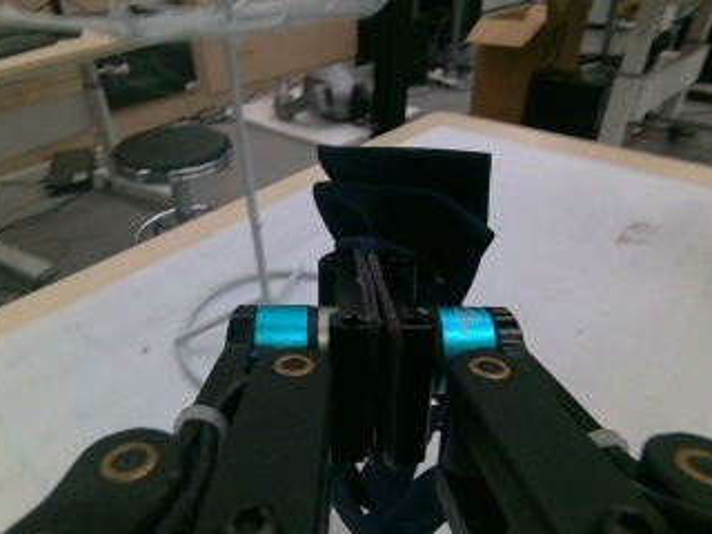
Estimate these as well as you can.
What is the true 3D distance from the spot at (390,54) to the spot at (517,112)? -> 0.66 m.
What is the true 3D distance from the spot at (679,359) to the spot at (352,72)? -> 2.45 m.
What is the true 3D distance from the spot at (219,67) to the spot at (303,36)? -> 0.67 m.
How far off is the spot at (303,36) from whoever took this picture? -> 3.14 m.
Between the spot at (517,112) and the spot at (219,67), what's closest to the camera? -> The spot at (517,112).
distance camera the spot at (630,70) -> 1.89 m.
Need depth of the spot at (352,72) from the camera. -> 2.52 m.
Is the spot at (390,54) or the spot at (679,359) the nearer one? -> The spot at (679,359).
